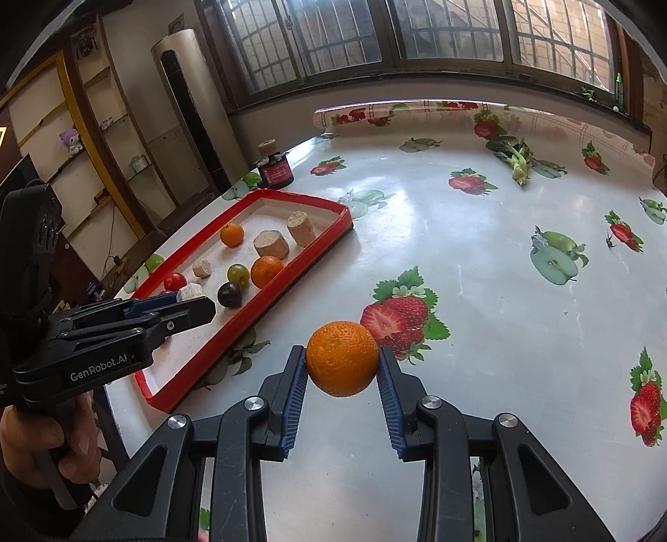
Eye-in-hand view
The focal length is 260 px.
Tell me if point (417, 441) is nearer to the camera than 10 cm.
yes
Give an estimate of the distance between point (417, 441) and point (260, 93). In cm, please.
around 226.4 cm
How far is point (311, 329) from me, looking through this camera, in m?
around 0.226 m
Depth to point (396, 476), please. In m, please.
around 0.125 m
